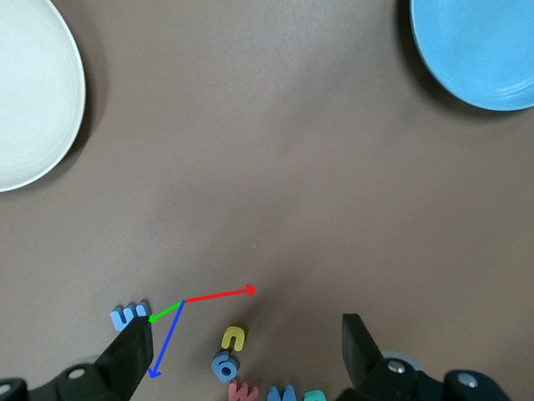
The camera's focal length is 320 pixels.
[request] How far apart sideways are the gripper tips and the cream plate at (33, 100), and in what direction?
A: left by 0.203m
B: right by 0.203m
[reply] A
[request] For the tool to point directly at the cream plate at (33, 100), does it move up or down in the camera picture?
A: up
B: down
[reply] A
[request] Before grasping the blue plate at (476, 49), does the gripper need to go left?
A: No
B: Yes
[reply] A
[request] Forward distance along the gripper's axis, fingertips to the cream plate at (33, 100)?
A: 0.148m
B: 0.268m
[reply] A
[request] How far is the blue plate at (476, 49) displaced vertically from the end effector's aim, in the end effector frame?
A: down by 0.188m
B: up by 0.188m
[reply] B
